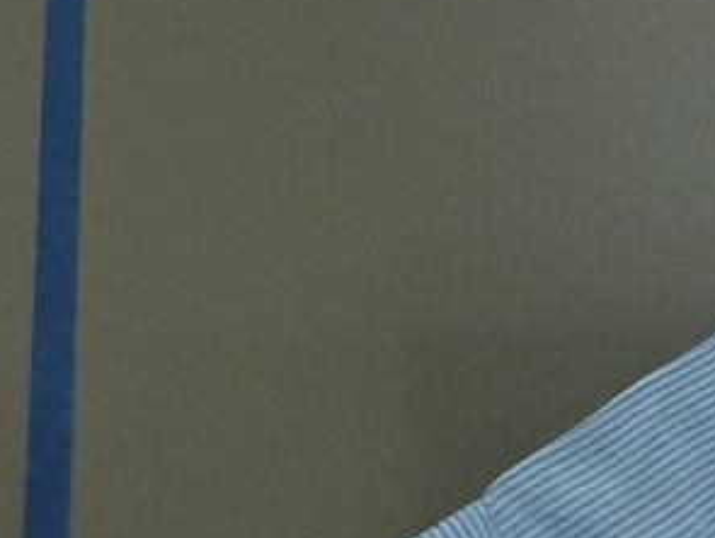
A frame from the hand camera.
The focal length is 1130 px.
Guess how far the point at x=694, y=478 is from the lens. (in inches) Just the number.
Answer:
11.4
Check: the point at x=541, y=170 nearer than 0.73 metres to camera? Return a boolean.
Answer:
true
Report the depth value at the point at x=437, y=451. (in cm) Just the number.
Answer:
28.2
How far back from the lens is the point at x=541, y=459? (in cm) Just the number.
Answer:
28.2
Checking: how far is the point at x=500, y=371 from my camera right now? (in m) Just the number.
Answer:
0.291
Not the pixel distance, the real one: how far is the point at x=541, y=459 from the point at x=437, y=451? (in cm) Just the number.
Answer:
2.7
